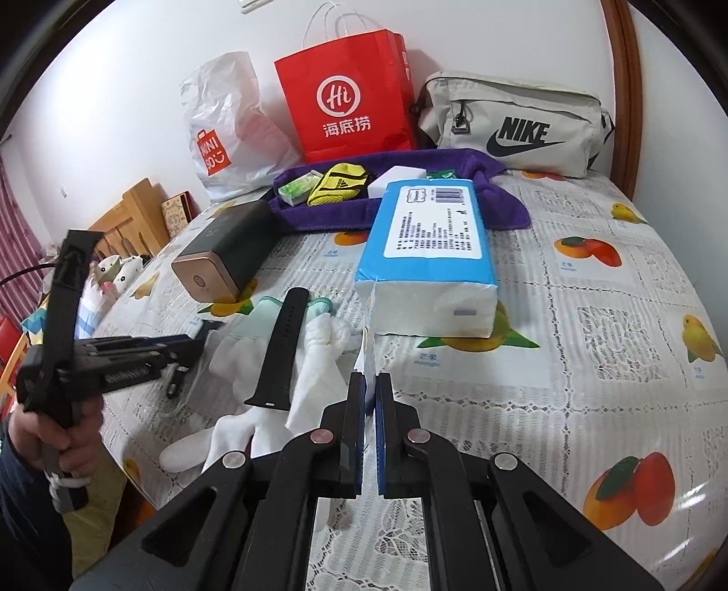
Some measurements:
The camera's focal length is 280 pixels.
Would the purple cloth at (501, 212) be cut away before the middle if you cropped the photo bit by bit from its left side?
no

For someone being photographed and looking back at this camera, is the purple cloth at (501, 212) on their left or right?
left

